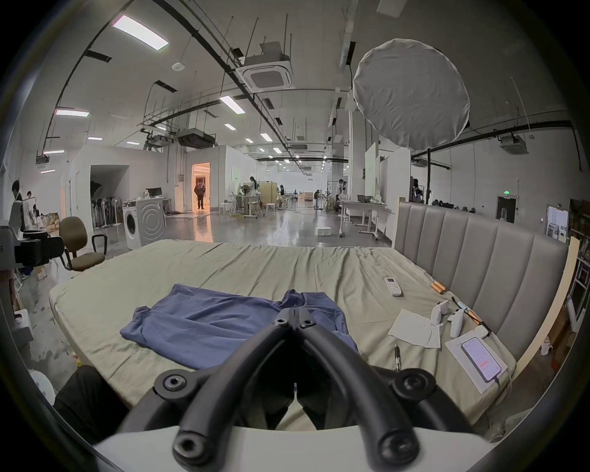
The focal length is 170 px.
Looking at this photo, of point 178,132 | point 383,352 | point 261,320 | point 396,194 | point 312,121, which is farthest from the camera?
point 312,121

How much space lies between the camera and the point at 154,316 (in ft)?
1.309

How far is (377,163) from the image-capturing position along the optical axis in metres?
3.610

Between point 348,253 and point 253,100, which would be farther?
point 253,100

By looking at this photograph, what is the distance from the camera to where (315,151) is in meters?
7.686

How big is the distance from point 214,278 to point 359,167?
6001mm

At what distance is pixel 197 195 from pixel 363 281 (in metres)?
8.094

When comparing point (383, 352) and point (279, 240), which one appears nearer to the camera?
point (383, 352)

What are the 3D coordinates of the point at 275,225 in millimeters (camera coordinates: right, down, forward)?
(-526, -287, 4617)

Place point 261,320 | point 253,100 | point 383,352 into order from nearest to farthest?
point 383,352 → point 261,320 → point 253,100

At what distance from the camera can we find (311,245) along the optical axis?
2948mm

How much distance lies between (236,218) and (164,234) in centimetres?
315.8

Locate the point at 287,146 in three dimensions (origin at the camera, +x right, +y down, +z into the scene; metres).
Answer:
(-0.356, -4.270, 7.638)

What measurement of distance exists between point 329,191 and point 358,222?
9.660ft

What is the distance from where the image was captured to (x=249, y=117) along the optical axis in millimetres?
6414

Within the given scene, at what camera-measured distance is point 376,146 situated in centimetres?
348.0

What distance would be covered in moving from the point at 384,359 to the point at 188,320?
550 mm

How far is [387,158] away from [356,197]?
2.396 meters

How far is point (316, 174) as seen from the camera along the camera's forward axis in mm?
7723

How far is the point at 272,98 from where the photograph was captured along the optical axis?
19.290ft

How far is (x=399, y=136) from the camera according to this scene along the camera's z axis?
101.9 centimetres

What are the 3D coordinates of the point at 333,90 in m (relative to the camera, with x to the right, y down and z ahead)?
(1.462, -5.555, 5.032)

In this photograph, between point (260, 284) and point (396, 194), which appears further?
point (396, 194)
